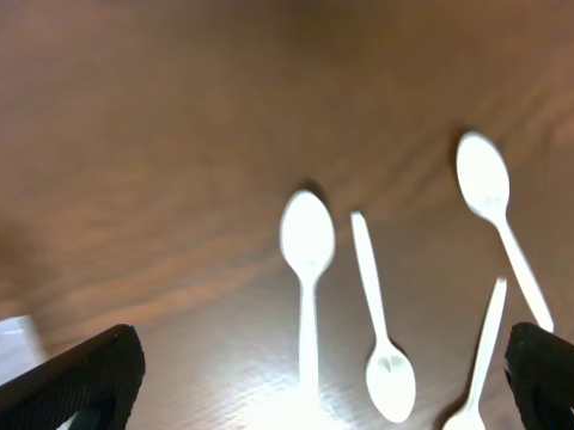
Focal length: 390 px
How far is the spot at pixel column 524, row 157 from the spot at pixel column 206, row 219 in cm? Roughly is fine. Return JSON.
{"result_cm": 26}
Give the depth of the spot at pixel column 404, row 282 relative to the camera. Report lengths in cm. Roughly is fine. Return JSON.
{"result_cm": 30}
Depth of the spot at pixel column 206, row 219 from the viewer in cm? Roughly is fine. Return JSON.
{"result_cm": 31}
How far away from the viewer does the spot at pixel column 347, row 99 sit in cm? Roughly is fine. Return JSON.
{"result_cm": 30}
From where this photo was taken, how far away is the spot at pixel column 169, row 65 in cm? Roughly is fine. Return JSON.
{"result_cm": 31}
